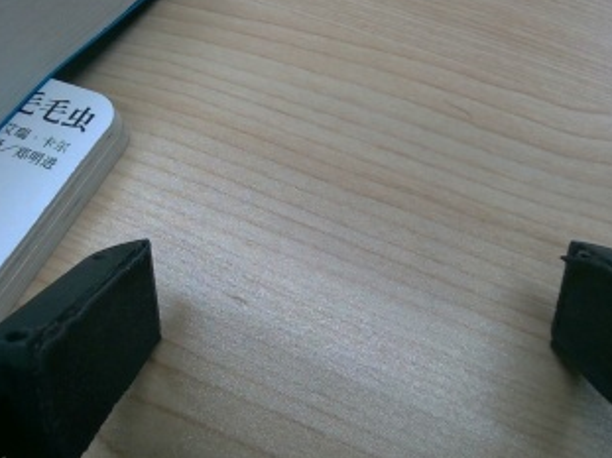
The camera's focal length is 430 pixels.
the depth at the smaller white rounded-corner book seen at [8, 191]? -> About 10.4 cm.
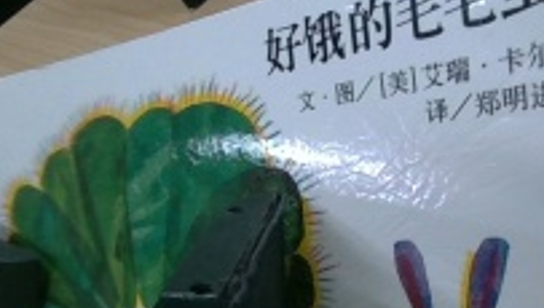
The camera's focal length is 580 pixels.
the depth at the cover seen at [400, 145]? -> About 9.0 cm.
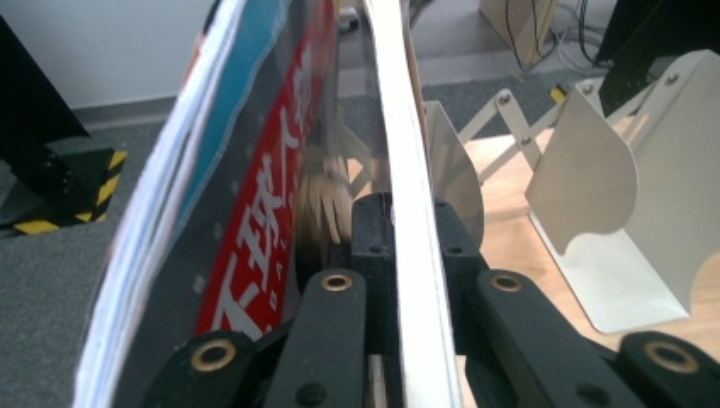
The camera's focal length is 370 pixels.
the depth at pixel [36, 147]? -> About 117.5 cm.
